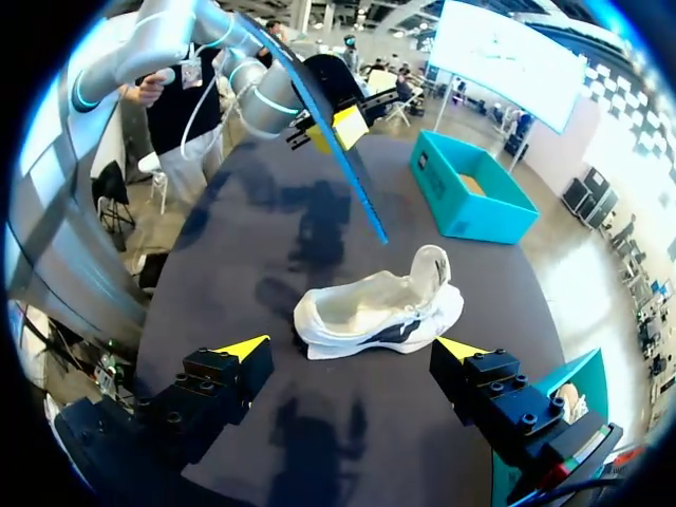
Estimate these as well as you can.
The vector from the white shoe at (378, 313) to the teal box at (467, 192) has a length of 321 mm.
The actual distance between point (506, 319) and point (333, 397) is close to 404 mm.
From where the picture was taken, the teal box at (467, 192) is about 420 mm away.
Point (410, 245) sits 489 mm from the camera.
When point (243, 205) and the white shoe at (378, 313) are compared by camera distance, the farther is point (243, 205).
